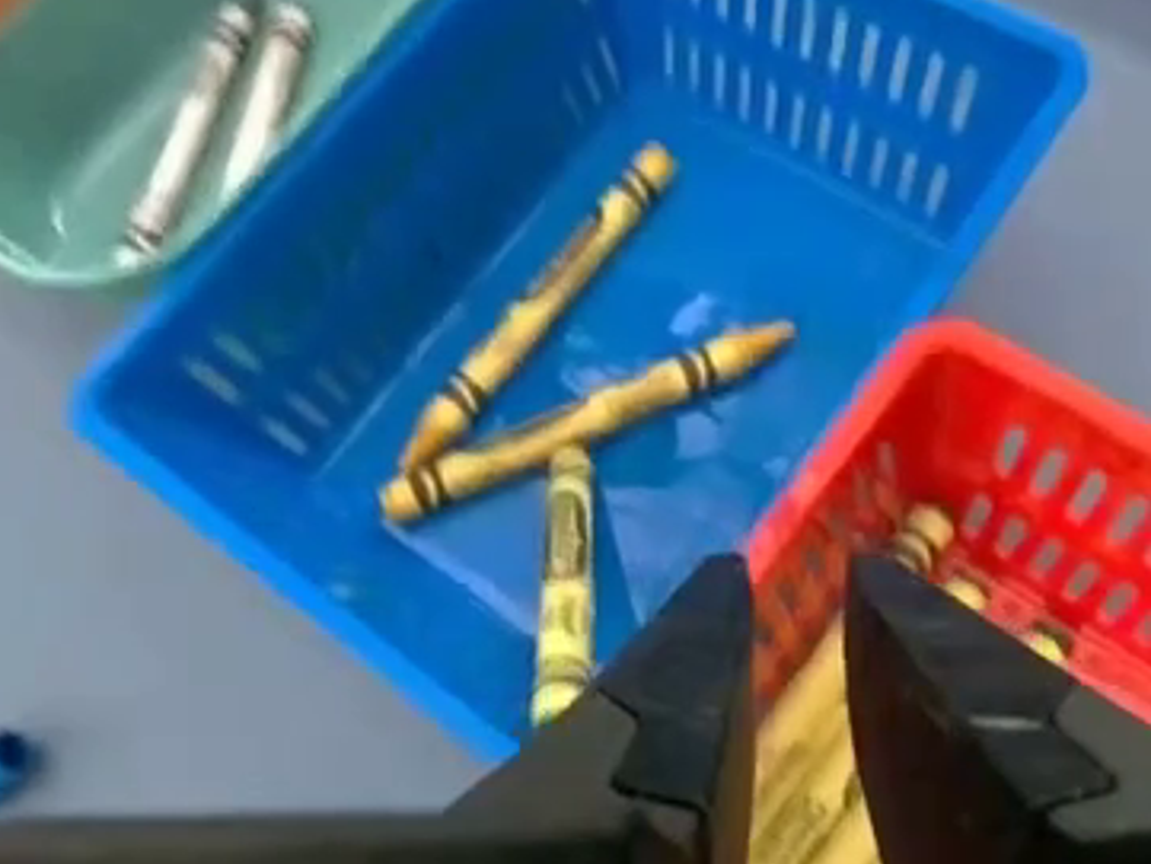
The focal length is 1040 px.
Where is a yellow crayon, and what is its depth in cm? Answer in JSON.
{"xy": [502, 349], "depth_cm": 22.2}
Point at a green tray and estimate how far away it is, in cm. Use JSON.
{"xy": [1, 135], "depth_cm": 23.6}
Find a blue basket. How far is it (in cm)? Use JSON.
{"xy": [658, 14], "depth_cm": 23.1}
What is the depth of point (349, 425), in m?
0.221
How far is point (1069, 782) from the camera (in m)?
0.061
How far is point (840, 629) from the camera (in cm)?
18.5
